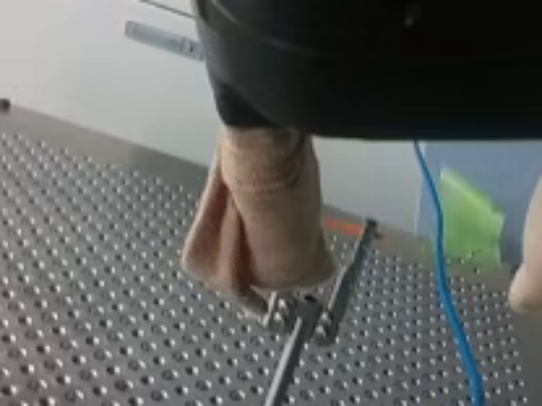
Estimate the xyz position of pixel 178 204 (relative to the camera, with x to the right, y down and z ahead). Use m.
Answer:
(-0.075, 0.001, 0.664)

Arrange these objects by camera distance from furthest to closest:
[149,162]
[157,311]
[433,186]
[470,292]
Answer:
[433,186] > [149,162] > [470,292] > [157,311]

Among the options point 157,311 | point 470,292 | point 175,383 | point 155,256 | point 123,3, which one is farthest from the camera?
point 123,3

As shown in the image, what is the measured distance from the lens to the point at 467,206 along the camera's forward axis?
2.506ft

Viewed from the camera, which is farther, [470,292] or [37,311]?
[470,292]

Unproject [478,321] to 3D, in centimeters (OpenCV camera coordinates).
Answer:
(16.5, 9.5, 61.7)

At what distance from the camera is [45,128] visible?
0.728 m

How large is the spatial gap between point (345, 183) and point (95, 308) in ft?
2.033

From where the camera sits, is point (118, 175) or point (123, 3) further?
point (123, 3)

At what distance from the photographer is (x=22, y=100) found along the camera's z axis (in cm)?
120.3

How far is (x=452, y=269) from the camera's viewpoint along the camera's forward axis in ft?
2.258

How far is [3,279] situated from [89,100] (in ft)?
2.323

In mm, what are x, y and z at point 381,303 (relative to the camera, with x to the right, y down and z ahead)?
(85, 78, 606)

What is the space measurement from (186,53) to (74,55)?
0.156 meters

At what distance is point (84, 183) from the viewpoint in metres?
0.657

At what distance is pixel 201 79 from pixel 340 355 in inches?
27.89

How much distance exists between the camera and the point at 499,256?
735 millimetres

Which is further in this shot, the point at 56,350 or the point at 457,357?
the point at 457,357

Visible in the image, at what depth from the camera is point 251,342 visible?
1.702 ft

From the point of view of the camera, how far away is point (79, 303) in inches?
20.21

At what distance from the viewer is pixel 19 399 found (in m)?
0.427

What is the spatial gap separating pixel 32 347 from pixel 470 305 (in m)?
0.339

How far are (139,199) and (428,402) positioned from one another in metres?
0.288
